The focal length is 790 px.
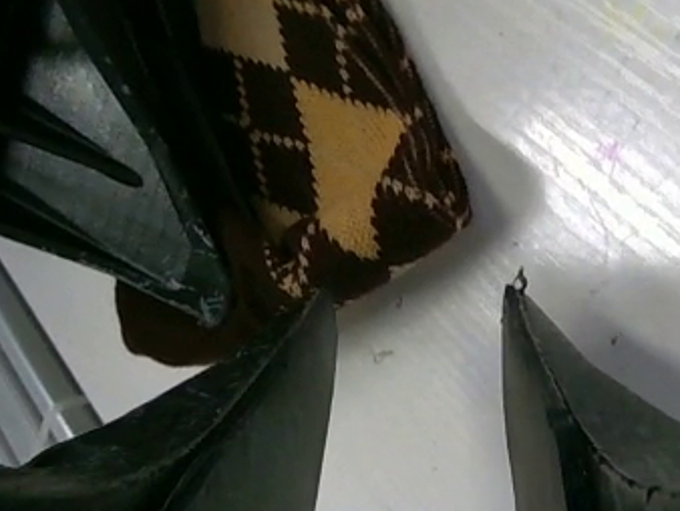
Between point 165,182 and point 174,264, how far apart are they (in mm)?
19

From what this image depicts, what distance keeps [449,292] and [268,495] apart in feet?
0.307

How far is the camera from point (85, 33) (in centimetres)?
17.2

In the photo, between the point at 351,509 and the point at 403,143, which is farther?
the point at 351,509

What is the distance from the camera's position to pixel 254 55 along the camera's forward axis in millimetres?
192

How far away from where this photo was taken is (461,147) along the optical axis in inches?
6.98

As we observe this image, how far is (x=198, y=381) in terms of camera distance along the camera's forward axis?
10.5 centimetres

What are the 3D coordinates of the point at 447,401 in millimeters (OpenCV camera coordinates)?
(26, 34, 186)

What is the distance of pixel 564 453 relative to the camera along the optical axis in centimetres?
7.5

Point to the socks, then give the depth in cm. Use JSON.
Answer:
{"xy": [316, 119], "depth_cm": 18.3}

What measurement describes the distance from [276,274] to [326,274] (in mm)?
16

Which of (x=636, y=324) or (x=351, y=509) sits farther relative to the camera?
(x=351, y=509)

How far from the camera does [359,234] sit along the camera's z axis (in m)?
0.169

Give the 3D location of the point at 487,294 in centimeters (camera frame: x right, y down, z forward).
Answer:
(3.3, 0.9, 17.6)

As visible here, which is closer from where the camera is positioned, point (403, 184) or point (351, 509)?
point (403, 184)

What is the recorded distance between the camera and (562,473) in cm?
6.9

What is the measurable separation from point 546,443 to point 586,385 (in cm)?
1.6

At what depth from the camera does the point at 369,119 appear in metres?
0.174
